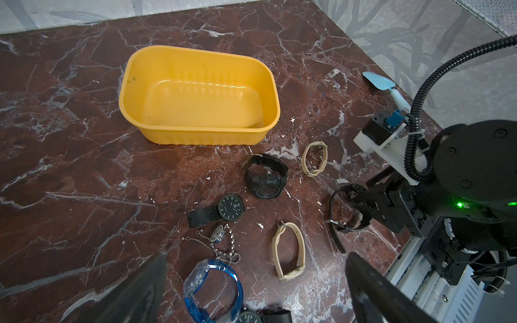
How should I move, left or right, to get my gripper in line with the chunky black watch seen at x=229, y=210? Left.
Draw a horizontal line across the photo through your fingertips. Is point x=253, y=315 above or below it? Below.
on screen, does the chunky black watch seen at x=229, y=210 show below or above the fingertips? Above.
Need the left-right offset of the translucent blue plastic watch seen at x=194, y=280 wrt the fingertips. 74 millimetres left.
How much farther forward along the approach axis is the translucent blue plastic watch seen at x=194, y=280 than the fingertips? Roughly 69 millimetres.
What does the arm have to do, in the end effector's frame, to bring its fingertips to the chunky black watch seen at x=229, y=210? 44 millimetres left, 105 millimetres down and 157 millimetres forward.
